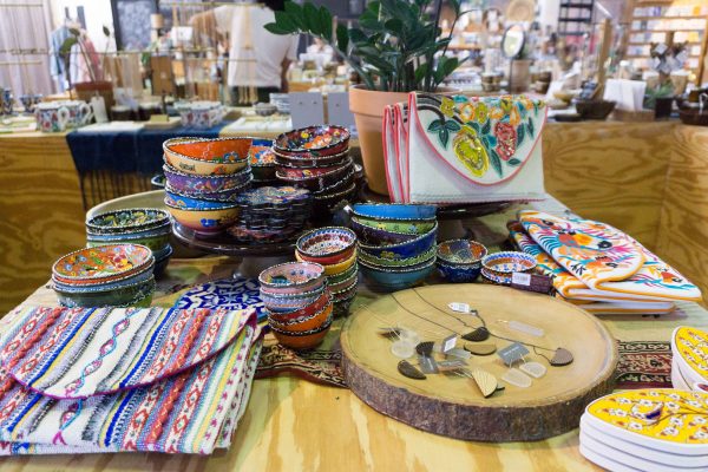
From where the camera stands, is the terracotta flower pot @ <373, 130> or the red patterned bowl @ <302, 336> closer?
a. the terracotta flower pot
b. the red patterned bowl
b

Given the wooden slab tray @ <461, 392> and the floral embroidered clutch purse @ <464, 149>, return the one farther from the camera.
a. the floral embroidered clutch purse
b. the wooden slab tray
a

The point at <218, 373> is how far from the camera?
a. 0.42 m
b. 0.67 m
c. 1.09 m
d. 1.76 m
c

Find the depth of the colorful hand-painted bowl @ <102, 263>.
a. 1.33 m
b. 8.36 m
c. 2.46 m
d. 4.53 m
a

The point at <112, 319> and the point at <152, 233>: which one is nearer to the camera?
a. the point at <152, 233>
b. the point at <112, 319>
b

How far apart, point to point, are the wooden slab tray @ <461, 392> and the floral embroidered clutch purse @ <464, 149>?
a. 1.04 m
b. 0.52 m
b

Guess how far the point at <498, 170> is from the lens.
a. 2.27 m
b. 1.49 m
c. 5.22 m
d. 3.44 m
b

